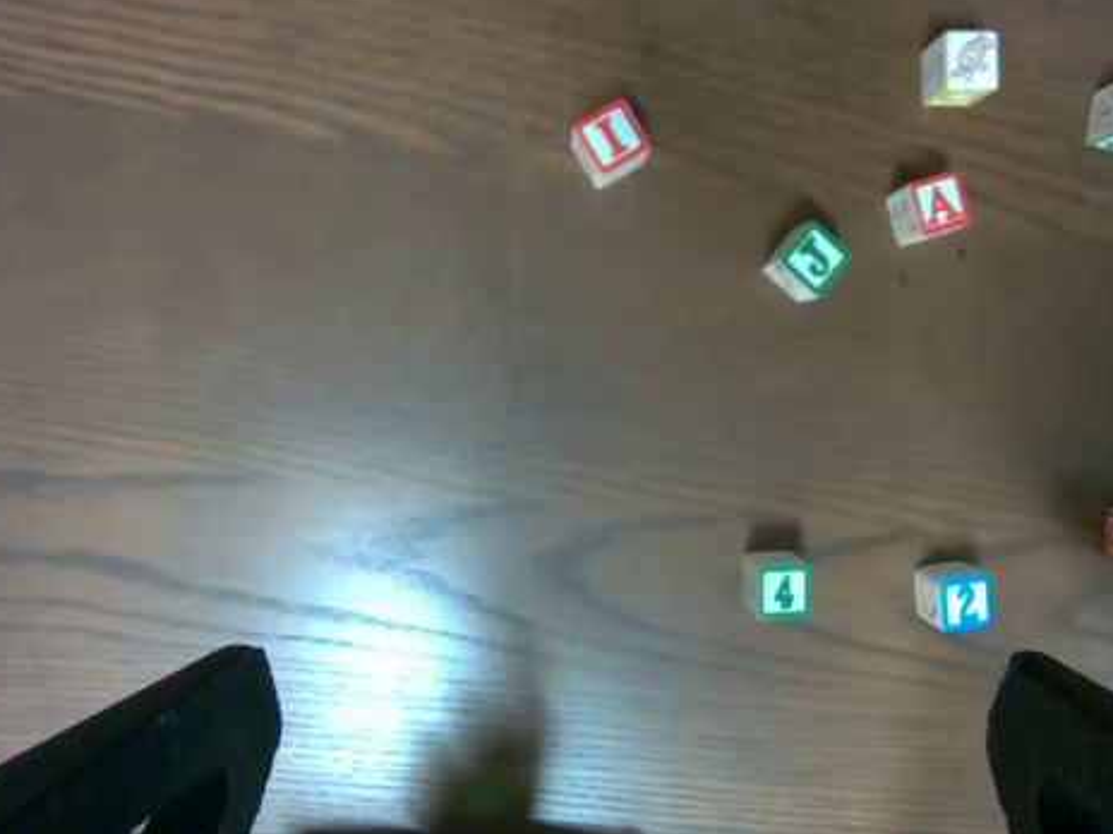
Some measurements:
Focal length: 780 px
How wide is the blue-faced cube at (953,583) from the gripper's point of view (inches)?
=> 1.5 inches
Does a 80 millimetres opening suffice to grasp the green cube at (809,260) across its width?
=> yes
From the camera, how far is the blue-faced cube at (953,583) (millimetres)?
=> 427 millimetres
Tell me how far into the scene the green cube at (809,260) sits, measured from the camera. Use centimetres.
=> 40.8 centimetres
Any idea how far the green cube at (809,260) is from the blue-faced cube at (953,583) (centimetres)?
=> 19.4 centimetres
